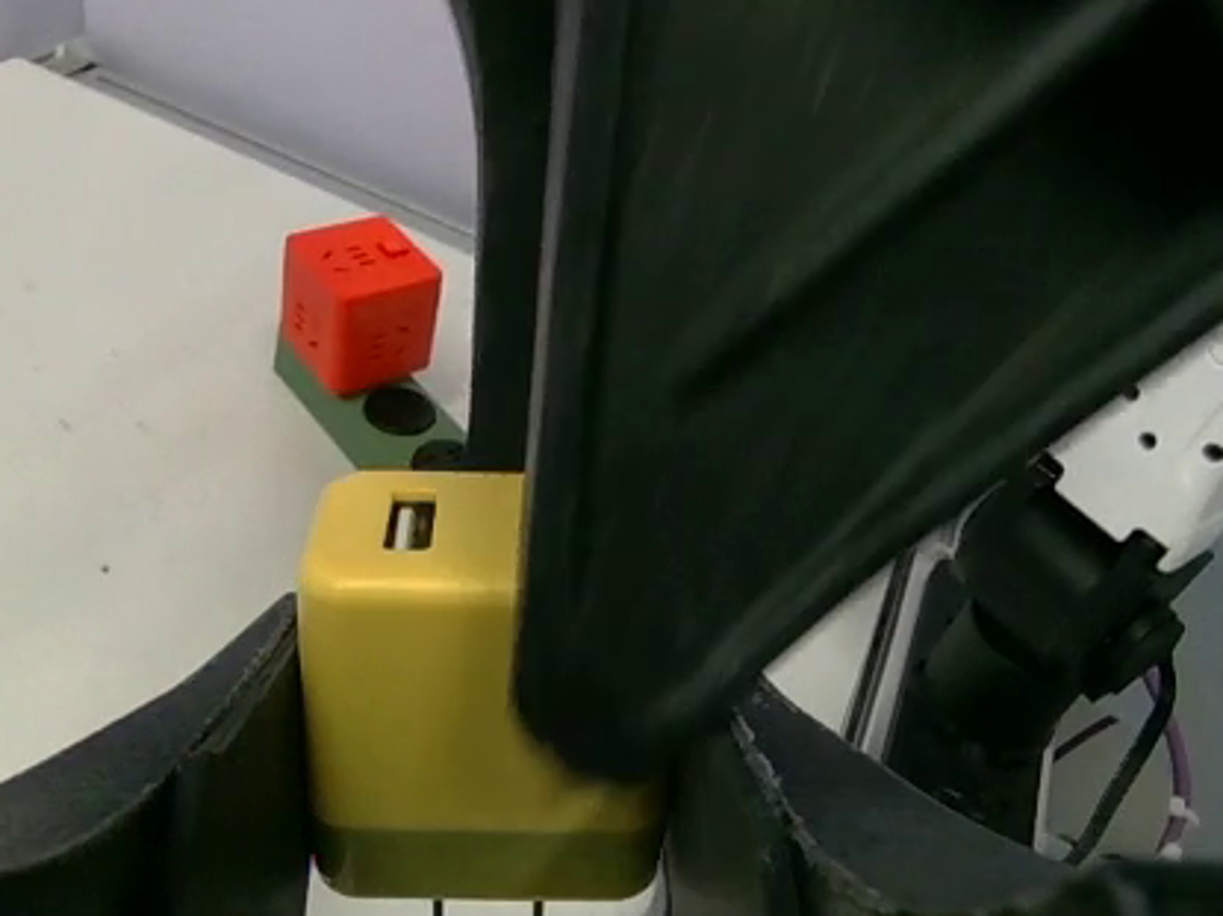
To fit around the red cube socket @ (361, 284), the fingers should spread 77 mm.
Measured from the camera, the closer of the yellow plug @ (440, 805) and the red cube socket @ (361, 284) is the yellow plug.
